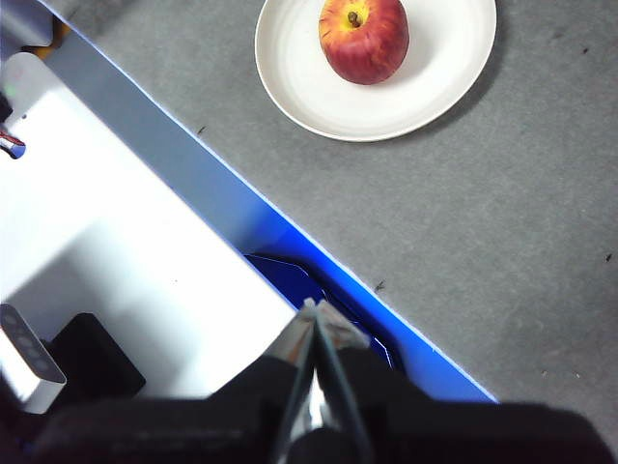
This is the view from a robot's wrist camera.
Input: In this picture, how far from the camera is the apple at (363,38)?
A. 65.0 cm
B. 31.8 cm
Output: B.
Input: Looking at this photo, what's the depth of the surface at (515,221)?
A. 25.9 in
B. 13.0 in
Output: B.
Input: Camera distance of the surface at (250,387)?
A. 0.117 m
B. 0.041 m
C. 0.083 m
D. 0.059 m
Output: C.
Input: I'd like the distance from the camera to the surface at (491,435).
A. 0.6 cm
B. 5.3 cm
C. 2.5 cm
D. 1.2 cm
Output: B.
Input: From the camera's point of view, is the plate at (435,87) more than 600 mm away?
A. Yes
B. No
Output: B.
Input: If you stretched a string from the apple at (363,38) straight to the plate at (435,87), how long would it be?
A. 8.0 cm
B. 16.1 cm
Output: A.
